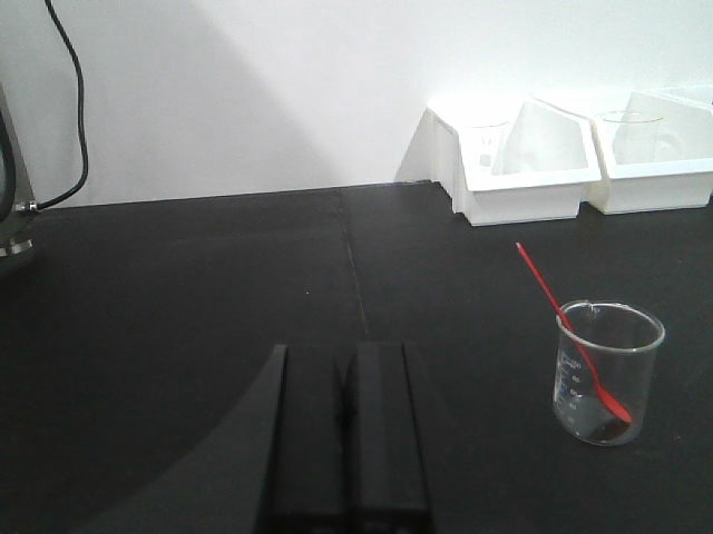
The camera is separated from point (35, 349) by 46.7 cm.
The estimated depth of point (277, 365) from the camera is 10.6 cm.
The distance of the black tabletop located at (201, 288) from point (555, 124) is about 47.7 cm.
